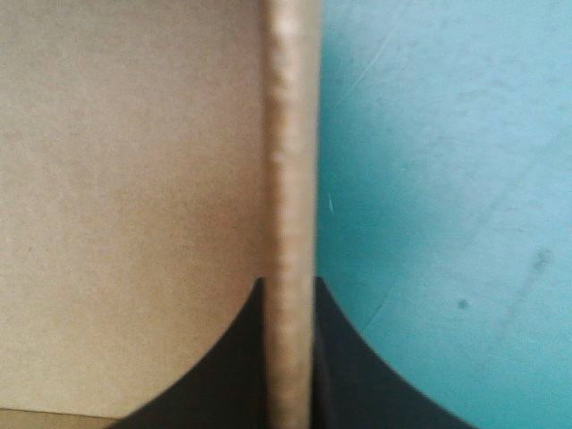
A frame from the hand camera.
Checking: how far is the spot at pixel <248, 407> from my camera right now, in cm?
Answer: Approximately 6 cm.
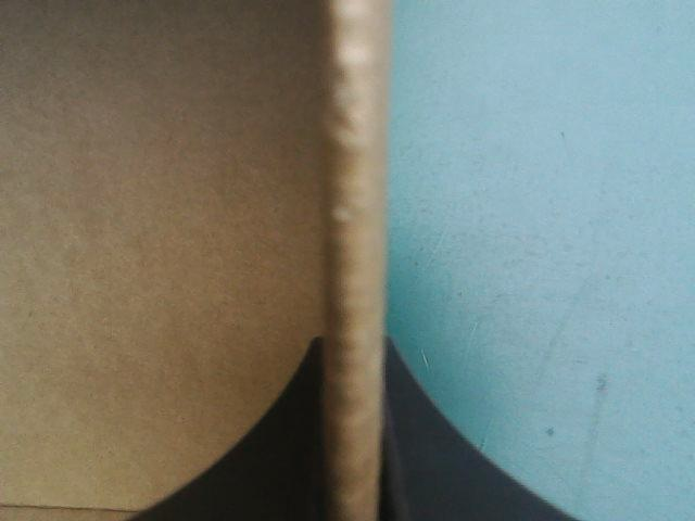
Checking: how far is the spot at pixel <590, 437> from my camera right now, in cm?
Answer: Approximately 29 cm.
